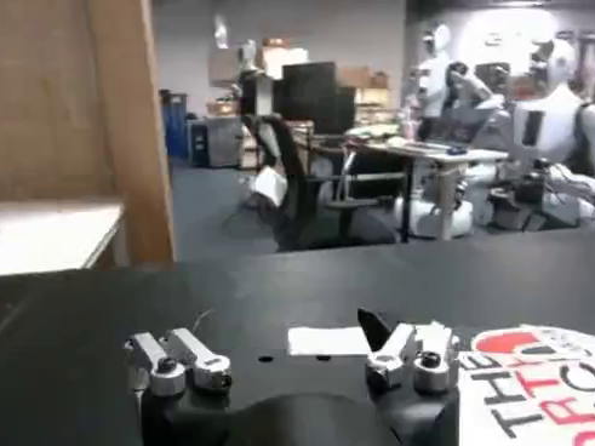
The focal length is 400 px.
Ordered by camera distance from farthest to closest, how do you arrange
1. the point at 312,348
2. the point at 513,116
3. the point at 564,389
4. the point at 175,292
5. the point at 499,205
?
the point at 499,205 > the point at 513,116 > the point at 175,292 > the point at 312,348 > the point at 564,389

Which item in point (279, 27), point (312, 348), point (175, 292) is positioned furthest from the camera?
point (279, 27)

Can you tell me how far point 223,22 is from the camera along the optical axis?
6.422 m

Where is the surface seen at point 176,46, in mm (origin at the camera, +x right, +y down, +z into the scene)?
(-2015, -2921, 6472)

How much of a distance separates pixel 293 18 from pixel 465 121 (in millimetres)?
5208

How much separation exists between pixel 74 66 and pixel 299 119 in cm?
156.3

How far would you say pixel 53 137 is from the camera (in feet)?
4.133

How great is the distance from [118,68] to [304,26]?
6.166 meters

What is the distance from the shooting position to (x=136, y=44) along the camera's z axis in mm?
982

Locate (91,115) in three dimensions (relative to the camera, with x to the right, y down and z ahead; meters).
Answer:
(-0.682, -0.355, 1.270)

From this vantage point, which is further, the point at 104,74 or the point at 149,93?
the point at 104,74

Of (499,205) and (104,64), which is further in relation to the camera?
(499,205)

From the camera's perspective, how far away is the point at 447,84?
3.454 meters

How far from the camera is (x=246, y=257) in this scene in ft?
2.242

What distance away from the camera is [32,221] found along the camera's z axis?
3.140 ft

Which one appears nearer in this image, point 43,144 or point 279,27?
point 43,144

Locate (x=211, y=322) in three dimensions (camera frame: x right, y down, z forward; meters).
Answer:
(-0.107, 0.123, 0.486)

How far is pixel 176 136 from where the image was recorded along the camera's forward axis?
6.860 m

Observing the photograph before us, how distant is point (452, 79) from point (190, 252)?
2558mm

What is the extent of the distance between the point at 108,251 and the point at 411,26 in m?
6.661

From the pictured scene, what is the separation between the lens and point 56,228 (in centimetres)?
89.9

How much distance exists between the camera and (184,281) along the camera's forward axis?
597 mm

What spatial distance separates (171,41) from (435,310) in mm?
7052
